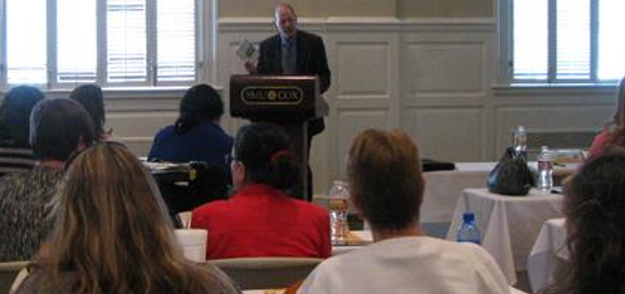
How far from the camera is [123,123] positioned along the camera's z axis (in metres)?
10.1

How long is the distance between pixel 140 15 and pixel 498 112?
298cm

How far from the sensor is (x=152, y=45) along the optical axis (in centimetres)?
1024

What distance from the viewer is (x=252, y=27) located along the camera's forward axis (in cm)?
1019

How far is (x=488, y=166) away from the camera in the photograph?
320 inches

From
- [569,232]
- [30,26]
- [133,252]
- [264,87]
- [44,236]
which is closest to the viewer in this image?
[569,232]

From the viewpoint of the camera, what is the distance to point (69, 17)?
10173 millimetres

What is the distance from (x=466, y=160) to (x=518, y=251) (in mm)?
4275

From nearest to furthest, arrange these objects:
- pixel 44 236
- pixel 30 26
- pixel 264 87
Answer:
pixel 44 236
pixel 264 87
pixel 30 26

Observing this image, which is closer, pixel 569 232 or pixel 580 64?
pixel 569 232

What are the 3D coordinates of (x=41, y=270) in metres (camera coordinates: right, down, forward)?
(-0.56, 0.25, 2.74)

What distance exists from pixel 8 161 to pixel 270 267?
2089 millimetres

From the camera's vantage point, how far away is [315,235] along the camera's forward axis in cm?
424

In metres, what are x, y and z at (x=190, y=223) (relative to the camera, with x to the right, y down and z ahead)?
(-0.40, 0.25, 4.39)

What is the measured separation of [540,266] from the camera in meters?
5.96

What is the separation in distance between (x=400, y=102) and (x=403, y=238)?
740cm

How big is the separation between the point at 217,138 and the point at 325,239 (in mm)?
2346

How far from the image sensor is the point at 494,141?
35.3 ft

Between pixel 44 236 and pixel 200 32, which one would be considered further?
pixel 200 32

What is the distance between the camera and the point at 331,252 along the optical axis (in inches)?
176

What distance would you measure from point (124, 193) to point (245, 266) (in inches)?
44.6

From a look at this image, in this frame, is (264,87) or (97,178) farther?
(264,87)

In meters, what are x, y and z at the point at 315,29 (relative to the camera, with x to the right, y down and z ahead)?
(0.02, -0.91, 10.21)
